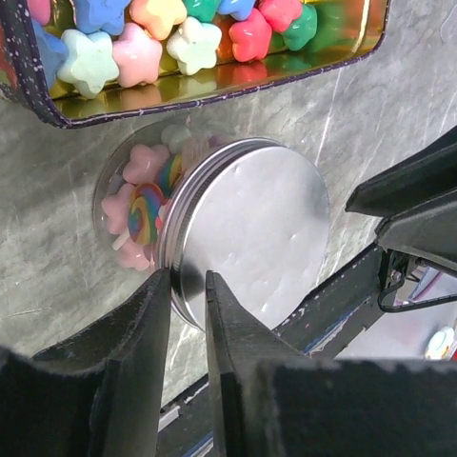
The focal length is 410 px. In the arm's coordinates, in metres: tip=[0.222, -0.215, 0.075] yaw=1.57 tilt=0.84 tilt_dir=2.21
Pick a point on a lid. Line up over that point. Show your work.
Lid: at (246, 228)
Going straight down, the gripper lands at: (148, 255)
Offset right in the picture ≈ 0.025 m
Offset up in the picture ≈ 0.014 m
Picture right, in the arm's axes = (cos(yaw), sin(yaw)) = (cos(1.57), sin(1.57)) = (0.001, 1.000)
Picture up, in the arm's axes = (-sin(yaw), cos(yaw)) = (-1.000, 0.001)
Move = offset right * picture right + offset up * picture up = 0.025 * (0.001, 1.000) + 0.014 * (-1.000, 0.001) = (-0.014, 0.025) m
Goal = tip + move = (0.222, -0.215) + (-0.014, 0.025) = (0.208, -0.190) m
Length of the move = sqrt((-0.014)^2 + 0.025^2) = 0.029 m
Lined up before moving (within 0.02 m)? 0.029 >= 0.02, so no
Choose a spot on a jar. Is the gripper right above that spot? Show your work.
Jar: at (212, 199)
Going straight down, the gripper lands at: (148, 255)
Offset right in the picture ≈ 0.009 m
Offset up in the picture ≈ 0.029 m
Picture right, in the arm's axes = (cos(yaw), sin(yaw)) = (cos(1.57), sin(1.57)) = (0.001, 1.000)
Picture up, in the arm's axes = (-sin(yaw), cos(yaw)) = (-1.000, 0.001)
Move = offset right * picture right + offset up * picture up = 0.009 * (0.001, 1.000) + 0.029 * (-1.000, 0.001) = (-0.029, 0.009) m
Goal = tip + move = (0.222, -0.215) + (-0.029, 0.009) = (0.193, -0.206) m
Length of the move = sqrt((-0.029)^2 + 0.009^2) = 0.030 m
Lined up (within 0.02 m)? 0.030 >= 0.02, so no
